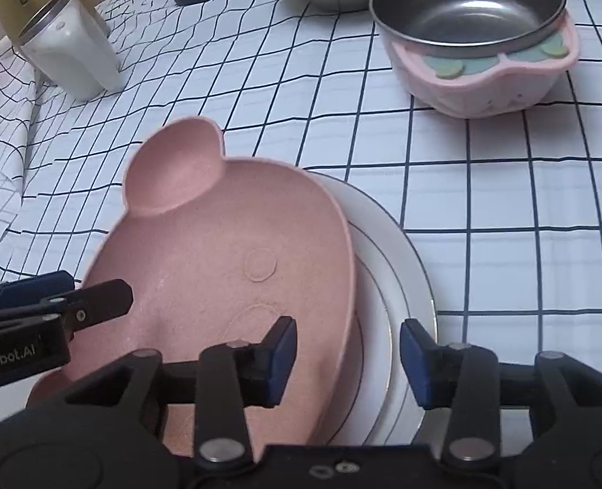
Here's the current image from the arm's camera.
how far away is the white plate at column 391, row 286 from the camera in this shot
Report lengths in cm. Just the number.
19.2

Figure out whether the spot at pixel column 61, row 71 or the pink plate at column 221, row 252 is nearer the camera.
pink plate at column 221, row 252

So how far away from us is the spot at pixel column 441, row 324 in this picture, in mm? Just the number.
205

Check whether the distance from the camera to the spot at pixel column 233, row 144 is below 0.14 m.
no

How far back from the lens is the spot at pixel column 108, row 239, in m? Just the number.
0.232

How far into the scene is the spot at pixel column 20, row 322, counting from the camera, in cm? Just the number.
13.6

